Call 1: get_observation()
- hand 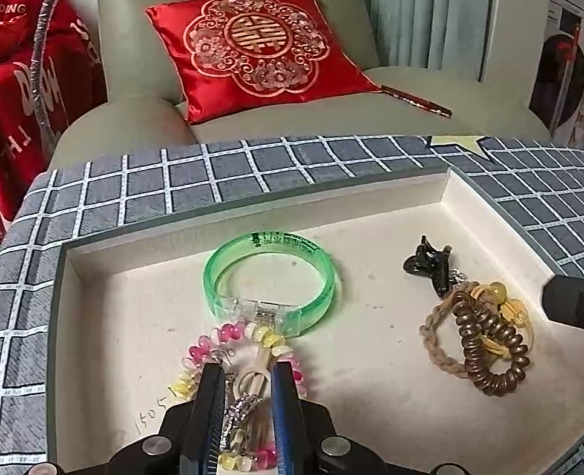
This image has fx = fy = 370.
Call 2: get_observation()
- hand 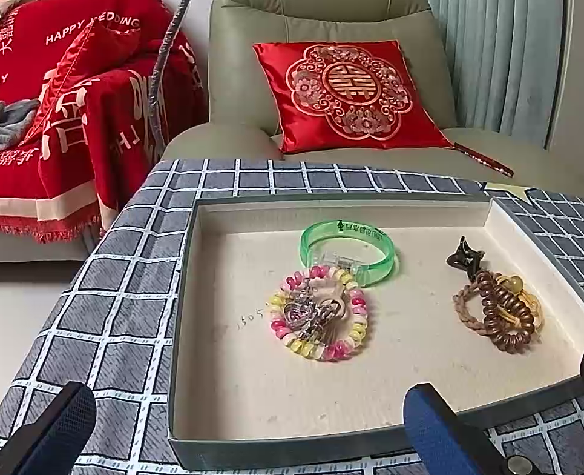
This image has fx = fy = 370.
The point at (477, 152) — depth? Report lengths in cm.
Approx. 76.9 centimeters.
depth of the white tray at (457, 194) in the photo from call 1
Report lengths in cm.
Approx. 27.7 centimeters.
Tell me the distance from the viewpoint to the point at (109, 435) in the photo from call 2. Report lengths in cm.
Approx. 16.0 centimeters.
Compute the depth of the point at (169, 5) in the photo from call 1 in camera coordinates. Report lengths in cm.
Approx. 73.4 centimeters.
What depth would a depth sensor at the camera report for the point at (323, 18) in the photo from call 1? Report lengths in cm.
Approx. 83.6 centimeters.
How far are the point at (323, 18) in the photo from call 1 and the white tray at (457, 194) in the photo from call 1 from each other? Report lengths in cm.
Approx. 76.4 centimeters.
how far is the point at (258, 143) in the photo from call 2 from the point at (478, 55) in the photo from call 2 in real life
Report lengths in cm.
Approx. 87.8 centimeters.
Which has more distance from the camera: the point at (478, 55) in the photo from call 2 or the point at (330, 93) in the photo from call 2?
The point at (478, 55) in the photo from call 2.
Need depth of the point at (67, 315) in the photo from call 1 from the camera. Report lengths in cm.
Approx. 17.3 centimeters.
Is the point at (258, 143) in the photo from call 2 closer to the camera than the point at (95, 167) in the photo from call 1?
No.
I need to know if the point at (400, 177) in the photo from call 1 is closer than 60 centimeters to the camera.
Yes.
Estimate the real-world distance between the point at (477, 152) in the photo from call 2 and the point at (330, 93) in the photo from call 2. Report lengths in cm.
Approx. 36.3 centimeters.
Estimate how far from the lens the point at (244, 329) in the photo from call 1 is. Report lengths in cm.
Approx. 17.5 centimeters.
